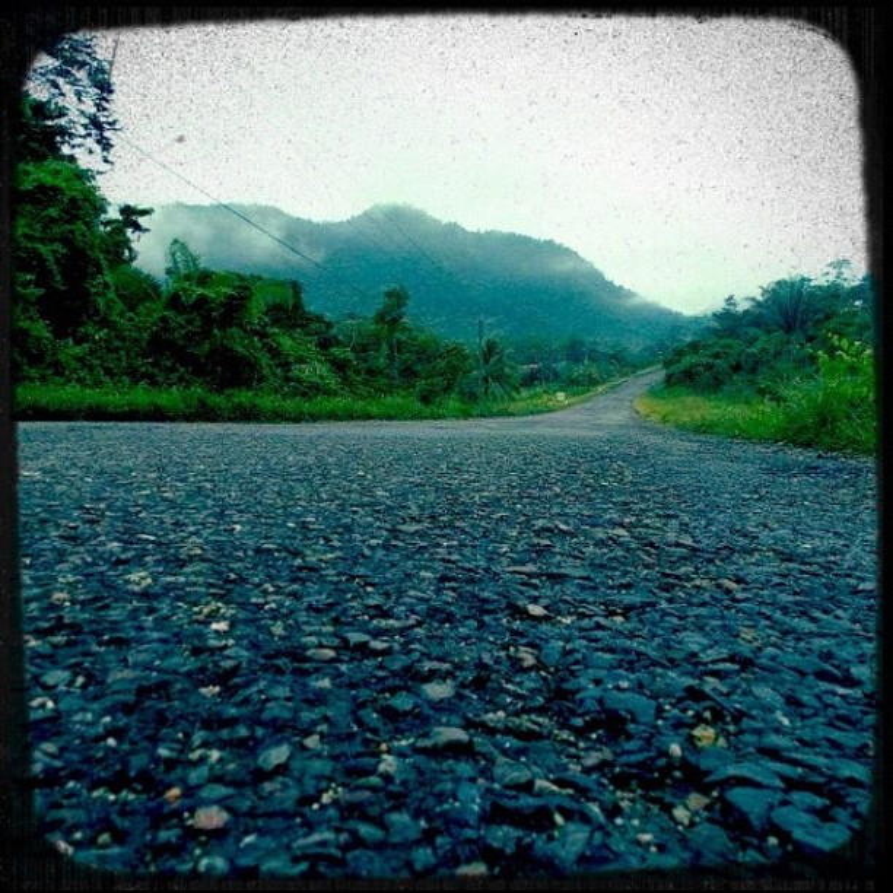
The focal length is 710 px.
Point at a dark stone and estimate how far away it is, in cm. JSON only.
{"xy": [810, 830], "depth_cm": 17.4}
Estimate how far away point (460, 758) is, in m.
0.18
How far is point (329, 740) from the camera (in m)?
0.18
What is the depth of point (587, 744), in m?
0.19
